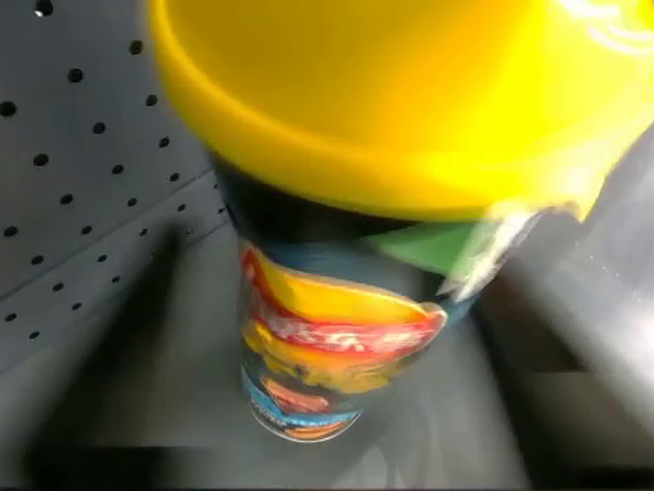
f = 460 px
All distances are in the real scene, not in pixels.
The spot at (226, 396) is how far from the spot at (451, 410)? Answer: Estimated: 4.5 inches.
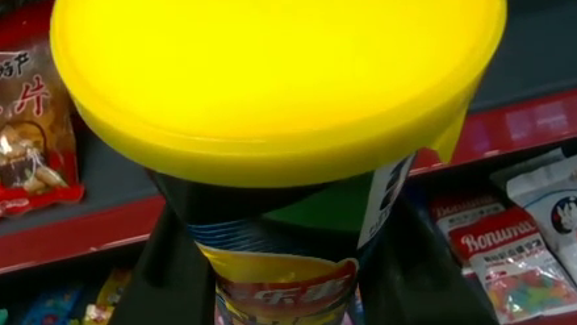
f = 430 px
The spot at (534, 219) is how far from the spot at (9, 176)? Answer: Estimated: 29.6 inches.
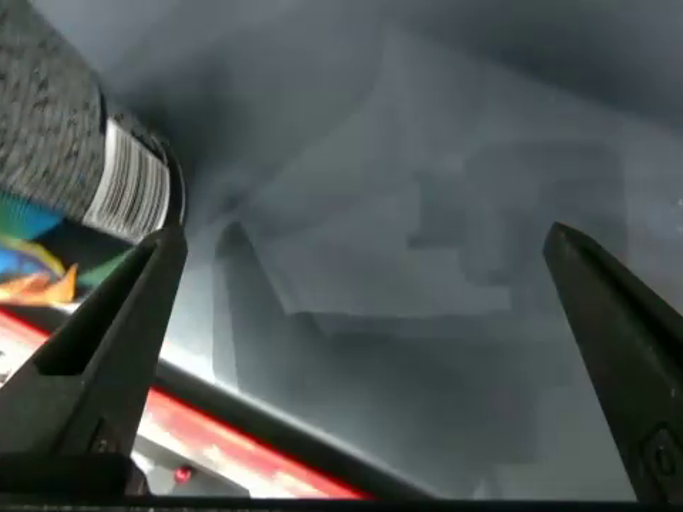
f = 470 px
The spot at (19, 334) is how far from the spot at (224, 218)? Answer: Estimated: 3.0 inches.
